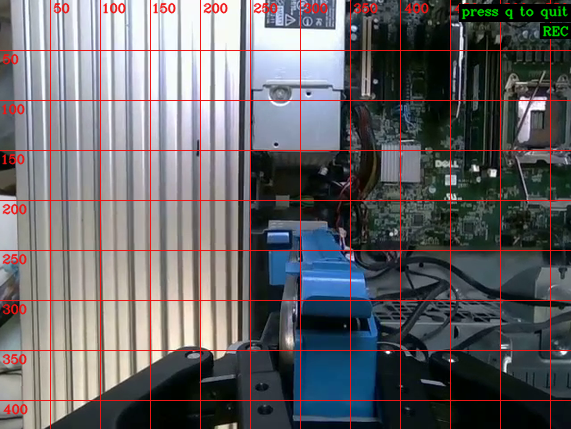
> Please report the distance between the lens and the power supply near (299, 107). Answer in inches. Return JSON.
{"answer_in": 10}
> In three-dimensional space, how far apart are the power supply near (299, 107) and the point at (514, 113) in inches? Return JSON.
{"answer_in": 11}
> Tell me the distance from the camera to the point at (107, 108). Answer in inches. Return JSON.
{"answer_in": 16}
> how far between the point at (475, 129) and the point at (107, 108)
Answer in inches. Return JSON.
{"answer_in": 17}
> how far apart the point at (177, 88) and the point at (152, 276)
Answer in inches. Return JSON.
{"answer_in": 9}
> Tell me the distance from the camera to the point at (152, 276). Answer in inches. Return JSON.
{"answer_in": 17}
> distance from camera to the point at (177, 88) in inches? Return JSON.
{"answer_in": 16}
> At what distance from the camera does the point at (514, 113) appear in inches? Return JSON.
{"answer_in": 16}
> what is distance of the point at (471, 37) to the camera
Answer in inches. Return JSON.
{"answer_in": 15}
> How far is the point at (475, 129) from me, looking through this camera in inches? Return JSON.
{"answer_in": 15}
